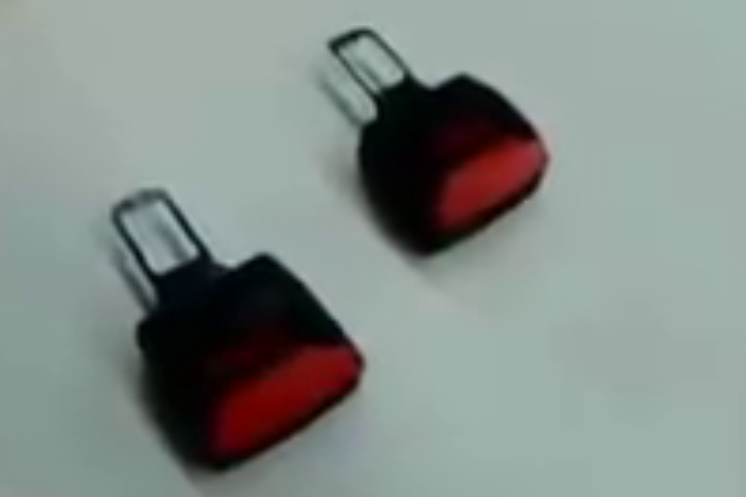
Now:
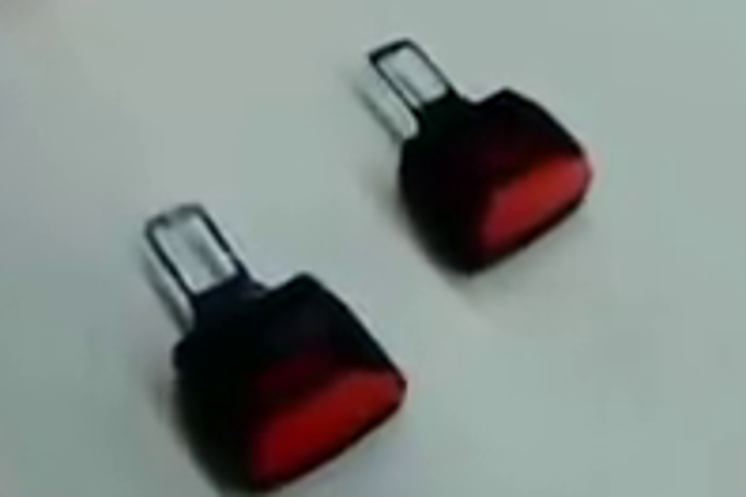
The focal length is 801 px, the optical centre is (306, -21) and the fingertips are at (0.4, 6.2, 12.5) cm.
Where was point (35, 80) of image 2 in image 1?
[5, 72]
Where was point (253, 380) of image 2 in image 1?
[212, 357]
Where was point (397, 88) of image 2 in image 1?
[357, 74]
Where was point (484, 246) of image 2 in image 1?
[441, 226]
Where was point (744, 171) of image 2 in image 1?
[706, 155]
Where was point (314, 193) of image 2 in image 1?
[275, 178]
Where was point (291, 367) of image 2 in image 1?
[250, 344]
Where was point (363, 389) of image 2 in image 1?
[320, 365]
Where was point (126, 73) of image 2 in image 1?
[93, 63]
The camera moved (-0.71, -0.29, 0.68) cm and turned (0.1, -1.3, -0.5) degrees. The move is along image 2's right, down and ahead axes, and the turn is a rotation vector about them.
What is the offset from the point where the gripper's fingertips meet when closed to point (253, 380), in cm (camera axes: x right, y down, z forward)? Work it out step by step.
Same point in image 1: (212, 357)
Lens distortion: too large to triangulate
Depth ≈ 18.1 cm
Right of the camera ≈ -1.3 cm
Down from the camera ≈ 10.0 cm
Offset = (right, down, depth) - fingertips = (-1.3, 10.0, 18.1) - (0.4, 6.2, 12.5) = (-1.7, 3.8, 5.6) cm
Would closing now pinch that exact spot? no
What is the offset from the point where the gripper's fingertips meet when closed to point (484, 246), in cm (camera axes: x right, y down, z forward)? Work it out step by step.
Same point in image 1: (441, 226)
Lens distortion: too large to triangulate
Depth ≈ 22.7 cm
Right of the camera ≈ 5.3 cm
Down from the camera ≈ 8.0 cm
Offset = (right, down, depth) - fingertips = (5.3, 8.0, 22.7) - (0.4, 6.2, 12.5) = (4.9, 1.8, 10.2) cm
Would closing now pinch that exact spot? no
